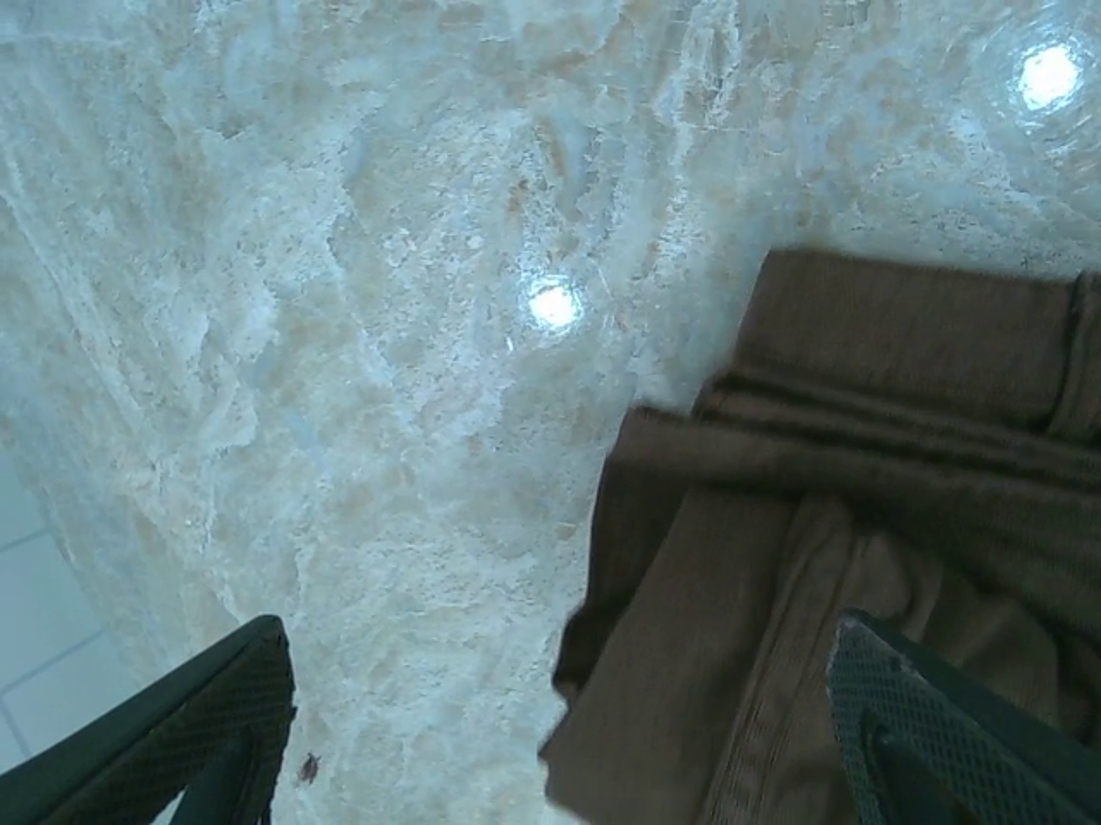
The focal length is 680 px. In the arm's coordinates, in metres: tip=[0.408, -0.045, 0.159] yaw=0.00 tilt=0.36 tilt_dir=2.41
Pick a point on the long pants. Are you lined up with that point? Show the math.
Long pants: pixel (861, 516)
Going straight down, the gripper lands at: (669, 428)
Offset right in the picture ≈ 0.058 m
Offset up in the picture ≈ -0.021 m
Picture right, in the arm's axes = (cos(yaw), sin(yaw)) = (cos(0.00), sin(0.00)) = (1.000, 0.000)
Picture up, in the arm's axes = (-sin(yaw), cos(yaw)) = (0.000, 1.000)
Move = offset right · picture right + offset up · picture up = 0.058 · (1.000, 0.000) + (-0.021) · (0.000, 1.000) = (0.058, -0.021) m
New position = tip + move = (0.408, -0.045) + (0.058, -0.021) = (0.466, -0.066) m
Distance to move = √(0.058² + (-0.021)²) = 0.062 m
Lined up (within 0.02 m)? 0.062 ≥ 0.02, so no
